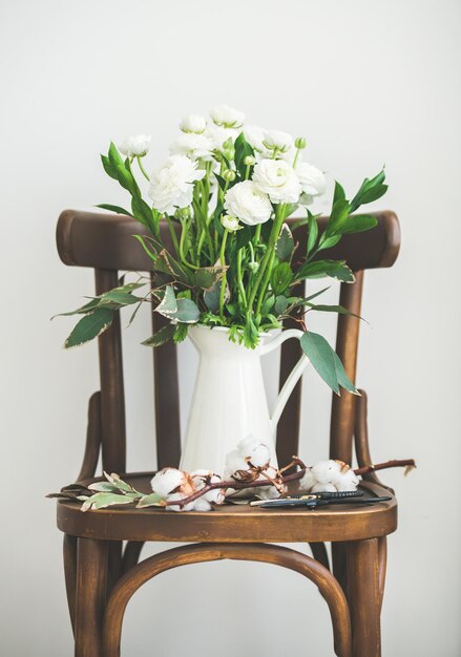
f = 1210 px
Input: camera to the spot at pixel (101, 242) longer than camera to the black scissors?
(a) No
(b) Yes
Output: b
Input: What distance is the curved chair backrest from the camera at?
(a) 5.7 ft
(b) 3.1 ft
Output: a
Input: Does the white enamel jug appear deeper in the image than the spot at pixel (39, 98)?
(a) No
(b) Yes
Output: a
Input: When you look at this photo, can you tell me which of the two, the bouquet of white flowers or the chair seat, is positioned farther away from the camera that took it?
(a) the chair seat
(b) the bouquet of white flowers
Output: b
